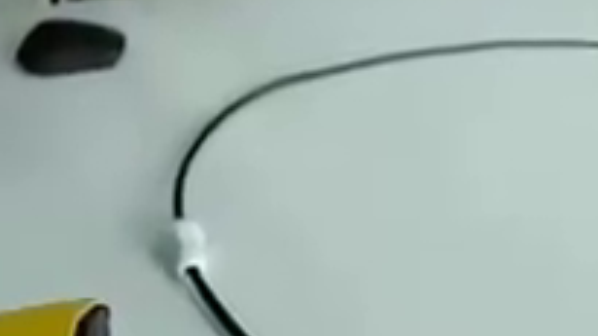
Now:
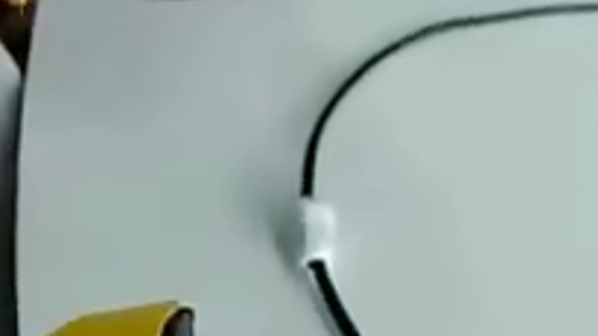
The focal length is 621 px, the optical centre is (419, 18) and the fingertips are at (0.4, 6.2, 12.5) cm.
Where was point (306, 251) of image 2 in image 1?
[182, 260]
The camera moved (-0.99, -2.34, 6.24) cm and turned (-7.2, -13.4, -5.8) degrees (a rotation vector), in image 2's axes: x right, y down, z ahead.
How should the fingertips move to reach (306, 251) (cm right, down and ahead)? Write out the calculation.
In image 1: (182, 260)
Lens distortion: too large to triangulate
Estimated depth ~ 25.3 cm
Right of the camera ~ -4.9 cm
Down from the camera ~ 10.1 cm
Offset = (right, down, depth) - fingertips = (-4.9, 10.1, 25.3) - (0.4, 6.2, 12.5) = (-5.3, 3.9, 12.8) cm
Is that point where the fingertips would close? no
